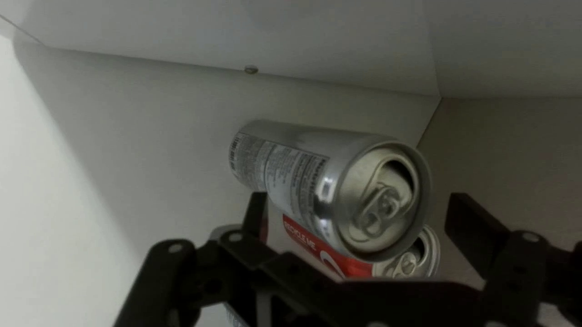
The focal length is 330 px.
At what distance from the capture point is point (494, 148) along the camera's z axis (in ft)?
0.933

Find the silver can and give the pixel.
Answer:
(300,159)

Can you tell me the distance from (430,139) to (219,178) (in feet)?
0.700

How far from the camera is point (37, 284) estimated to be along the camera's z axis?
0.229 meters

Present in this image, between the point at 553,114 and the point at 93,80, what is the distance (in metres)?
0.334

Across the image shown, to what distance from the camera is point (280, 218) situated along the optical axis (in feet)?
0.997

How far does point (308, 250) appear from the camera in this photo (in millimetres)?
238

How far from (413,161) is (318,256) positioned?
107 mm

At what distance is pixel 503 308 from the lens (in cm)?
7.3

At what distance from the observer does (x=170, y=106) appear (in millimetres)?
245

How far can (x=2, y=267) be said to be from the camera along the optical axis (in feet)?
0.718

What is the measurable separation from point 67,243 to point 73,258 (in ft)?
0.039

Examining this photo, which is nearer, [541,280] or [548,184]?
[541,280]

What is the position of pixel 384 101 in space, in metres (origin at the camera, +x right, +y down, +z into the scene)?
(0.089, -0.063, 0.326)

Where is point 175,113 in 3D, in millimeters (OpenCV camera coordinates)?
(-88, -38, 248)

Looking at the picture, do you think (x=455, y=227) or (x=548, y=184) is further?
(x=548, y=184)

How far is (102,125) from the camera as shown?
0.229m
